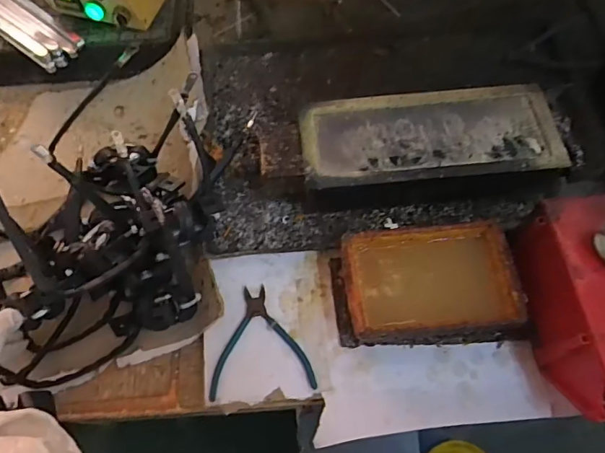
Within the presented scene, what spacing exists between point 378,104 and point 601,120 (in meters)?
0.318

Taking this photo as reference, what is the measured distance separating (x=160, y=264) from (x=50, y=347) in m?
0.181

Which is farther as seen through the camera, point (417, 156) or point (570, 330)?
point (417, 156)

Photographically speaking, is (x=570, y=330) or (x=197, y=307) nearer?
(x=570, y=330)

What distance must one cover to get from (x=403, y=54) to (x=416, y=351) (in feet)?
1.674

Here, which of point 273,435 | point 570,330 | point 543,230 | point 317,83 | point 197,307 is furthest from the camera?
point 273,435

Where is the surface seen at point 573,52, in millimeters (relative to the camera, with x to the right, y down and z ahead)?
(444, -286, 758)

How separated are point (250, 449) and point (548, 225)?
96.9 cm

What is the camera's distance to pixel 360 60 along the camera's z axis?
799mm

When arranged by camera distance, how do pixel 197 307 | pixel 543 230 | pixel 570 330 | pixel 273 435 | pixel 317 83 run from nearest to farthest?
pixel 570 330 → pixel 543 230 → pixel 197 307 → pixel 317 83 → pixel 273 435

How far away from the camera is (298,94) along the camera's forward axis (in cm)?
75.0

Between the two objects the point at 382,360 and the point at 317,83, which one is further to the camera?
the point at 317,83

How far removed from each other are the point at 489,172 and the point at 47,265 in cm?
59.0

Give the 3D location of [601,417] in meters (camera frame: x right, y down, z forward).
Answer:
(0.309, 0.198, 0.479)

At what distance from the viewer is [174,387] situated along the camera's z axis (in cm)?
59.6

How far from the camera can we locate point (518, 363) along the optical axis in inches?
23.07

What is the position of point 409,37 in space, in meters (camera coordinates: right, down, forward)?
(0.187, -0.330, 0.807)

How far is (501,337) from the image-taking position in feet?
1.905

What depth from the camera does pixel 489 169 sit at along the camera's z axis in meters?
0.608

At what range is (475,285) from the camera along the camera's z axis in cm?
60.8

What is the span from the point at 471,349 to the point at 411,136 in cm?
29.0

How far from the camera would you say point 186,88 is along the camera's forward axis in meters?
0.610

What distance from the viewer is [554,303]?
0.529m
